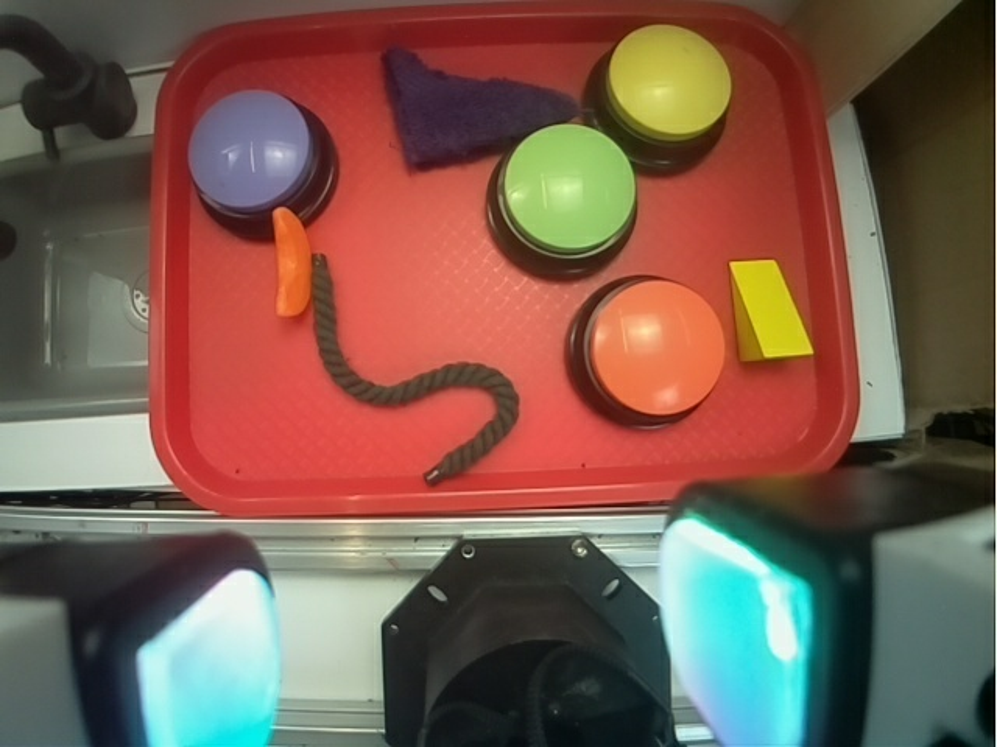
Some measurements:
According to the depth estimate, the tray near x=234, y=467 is 11 inches from the camera.
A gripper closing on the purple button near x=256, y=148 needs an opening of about 3 inches.
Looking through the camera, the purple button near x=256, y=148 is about 11 inches away.
